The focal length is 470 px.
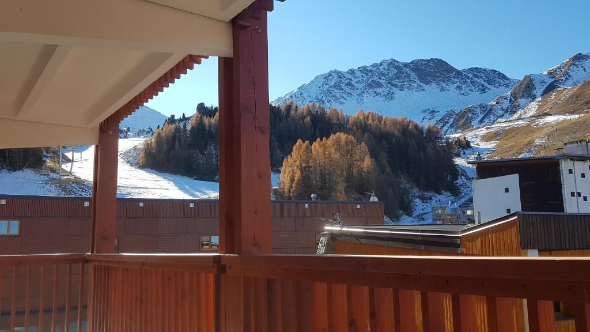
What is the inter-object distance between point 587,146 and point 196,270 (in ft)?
133

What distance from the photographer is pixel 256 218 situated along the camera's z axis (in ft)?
7.80

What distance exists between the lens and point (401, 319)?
1.25 metres

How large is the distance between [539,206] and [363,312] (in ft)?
106

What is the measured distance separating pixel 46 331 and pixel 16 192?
105 feet

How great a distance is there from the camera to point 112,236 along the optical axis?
5.05 meters

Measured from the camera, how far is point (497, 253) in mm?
10531

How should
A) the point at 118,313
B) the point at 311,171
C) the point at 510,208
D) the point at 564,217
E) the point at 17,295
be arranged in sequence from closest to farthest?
the point at 118,313
the point at 564,217
the point at 17,295
the point at 510,208
the point at 311,171

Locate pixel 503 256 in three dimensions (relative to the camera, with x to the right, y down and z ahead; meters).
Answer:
(0.46, 0.20, 1.04)

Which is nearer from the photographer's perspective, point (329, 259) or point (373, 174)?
point (329, 259)

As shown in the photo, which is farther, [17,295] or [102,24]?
[17,295]

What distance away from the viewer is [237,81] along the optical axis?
2.41 metres

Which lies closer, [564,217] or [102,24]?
[102,24]

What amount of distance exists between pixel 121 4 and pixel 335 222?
1850 cm

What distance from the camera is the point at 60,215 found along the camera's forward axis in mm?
17172

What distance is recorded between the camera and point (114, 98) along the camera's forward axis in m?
4.41

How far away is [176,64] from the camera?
3514mm

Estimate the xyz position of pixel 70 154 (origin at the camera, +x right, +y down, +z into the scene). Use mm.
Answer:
(-27848, -1391, 57875)

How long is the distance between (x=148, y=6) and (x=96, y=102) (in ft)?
8.59

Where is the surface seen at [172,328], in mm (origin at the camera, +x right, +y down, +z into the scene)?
(-693, 918, 2646)

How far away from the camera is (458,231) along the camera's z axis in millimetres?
10391

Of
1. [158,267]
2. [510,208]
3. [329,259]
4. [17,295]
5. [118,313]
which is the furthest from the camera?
[510,208]

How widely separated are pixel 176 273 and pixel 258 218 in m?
0.64
